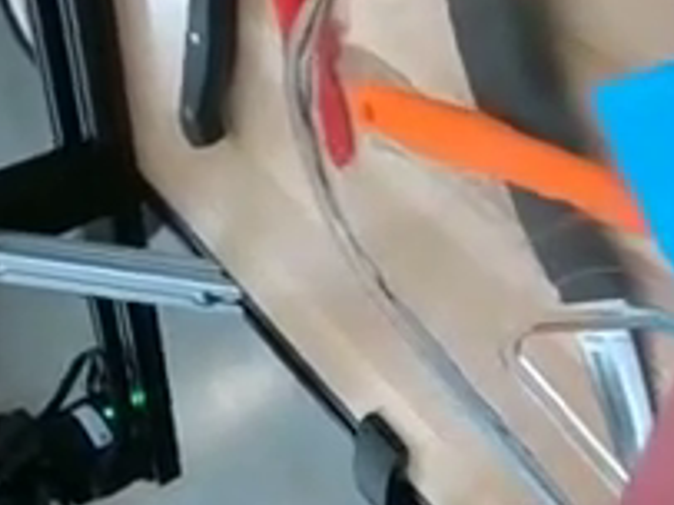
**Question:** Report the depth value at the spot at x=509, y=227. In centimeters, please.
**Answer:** Looks like 31.2 centimeters.

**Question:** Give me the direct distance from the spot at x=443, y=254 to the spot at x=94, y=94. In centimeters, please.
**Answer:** 27.7 centimeters

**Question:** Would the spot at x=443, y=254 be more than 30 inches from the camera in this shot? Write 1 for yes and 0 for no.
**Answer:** 0

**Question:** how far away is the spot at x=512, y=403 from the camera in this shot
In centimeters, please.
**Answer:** 34.9 centimeters from the camera.

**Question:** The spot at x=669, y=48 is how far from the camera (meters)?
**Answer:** About 0.231 meters.

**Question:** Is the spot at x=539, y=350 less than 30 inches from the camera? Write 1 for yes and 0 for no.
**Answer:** 1

